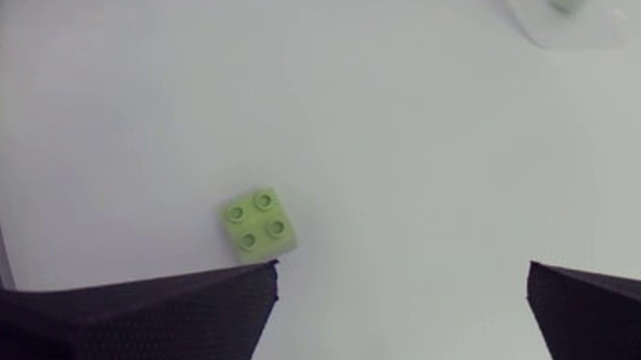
[INFO] measured depth of pixel (491,292) (centimetres): 21.8
[INFO] measured depth of pixel (127,178) (centimetres): 24.0
[INFO] measured depth of pixel (549,140) (centimetres): 26.6
[INFO] measured depth of pixel (89,64) (centimetres): 27.8
[INFO] measured depth of pixel (89,138) (centimetres): 25.1
